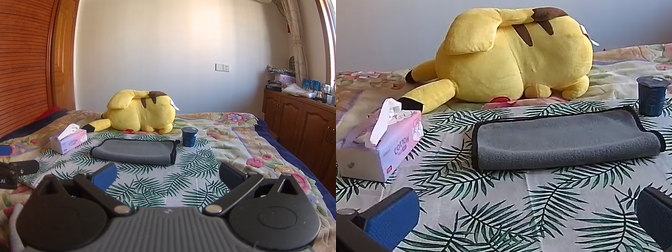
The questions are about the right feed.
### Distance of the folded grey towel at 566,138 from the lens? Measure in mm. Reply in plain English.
Around 537 mm.

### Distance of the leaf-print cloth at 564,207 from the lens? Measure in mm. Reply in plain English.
Around 393 mm.

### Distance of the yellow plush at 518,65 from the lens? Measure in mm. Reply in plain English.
Around 779 mm.

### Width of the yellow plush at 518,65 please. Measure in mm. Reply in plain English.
I'd say 207 mm.

